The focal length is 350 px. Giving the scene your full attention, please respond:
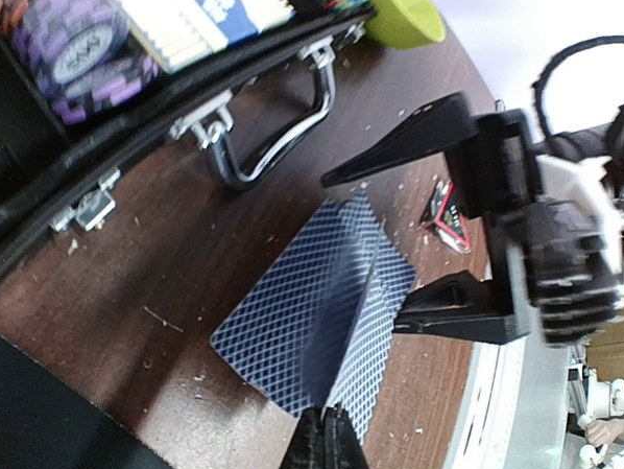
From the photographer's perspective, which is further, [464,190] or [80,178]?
[464,190]

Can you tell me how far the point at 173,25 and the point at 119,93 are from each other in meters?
0.054

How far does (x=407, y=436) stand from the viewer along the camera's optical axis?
0.202 m

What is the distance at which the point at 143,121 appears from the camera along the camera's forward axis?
101 millimetres

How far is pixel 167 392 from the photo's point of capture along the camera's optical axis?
11.7 centimetres

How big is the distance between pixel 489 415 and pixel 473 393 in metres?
0.050

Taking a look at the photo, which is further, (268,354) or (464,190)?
(464,190)

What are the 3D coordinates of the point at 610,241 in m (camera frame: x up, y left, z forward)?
(-0.001, -0.075, 0.066)

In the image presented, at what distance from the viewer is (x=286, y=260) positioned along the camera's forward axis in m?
0.142

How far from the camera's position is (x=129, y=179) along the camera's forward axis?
0.126 metres

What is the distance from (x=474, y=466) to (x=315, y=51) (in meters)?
0.356

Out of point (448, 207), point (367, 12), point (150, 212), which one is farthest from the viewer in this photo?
point (448, 207)

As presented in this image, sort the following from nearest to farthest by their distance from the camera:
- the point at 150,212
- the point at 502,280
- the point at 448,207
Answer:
the point at 150,212
the point at 502,280
the point at 448,207

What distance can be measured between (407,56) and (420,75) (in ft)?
0.079

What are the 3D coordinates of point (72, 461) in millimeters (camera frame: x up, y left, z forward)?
(-77, 83, 84)

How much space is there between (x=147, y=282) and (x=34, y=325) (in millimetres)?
47

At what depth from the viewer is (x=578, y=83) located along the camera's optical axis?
495 millimetres

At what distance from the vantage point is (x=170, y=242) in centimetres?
13.3

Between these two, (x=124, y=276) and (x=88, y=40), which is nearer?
(x=88, y=40)

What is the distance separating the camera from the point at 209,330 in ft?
0.446

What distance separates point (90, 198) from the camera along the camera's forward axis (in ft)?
0.287

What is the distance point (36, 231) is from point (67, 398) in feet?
0.194

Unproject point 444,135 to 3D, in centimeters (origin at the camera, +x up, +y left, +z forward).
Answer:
(4.3, -5.6, 13.9)
